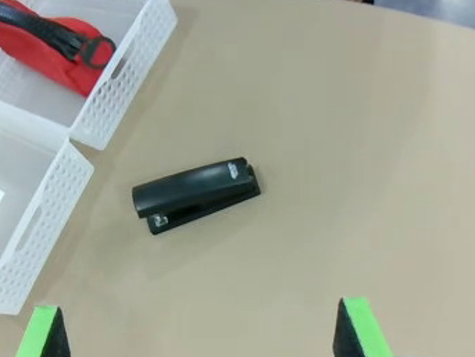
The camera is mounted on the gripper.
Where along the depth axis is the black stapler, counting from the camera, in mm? 464
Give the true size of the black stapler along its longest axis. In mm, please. 112
